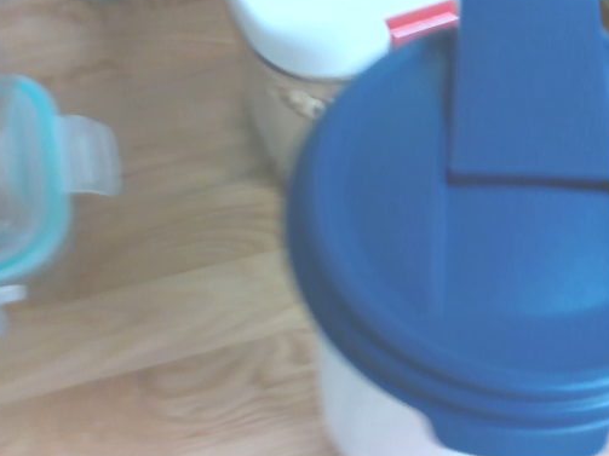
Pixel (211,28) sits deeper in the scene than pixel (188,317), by 8.8 cm.
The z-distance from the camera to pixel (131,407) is 38.4 cm.
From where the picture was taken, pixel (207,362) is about 39.4 cm away.
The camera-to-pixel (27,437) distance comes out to 37.8 cm.
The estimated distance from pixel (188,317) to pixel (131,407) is 5.6 cm.
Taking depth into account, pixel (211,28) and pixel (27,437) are 27.8 cm apart.
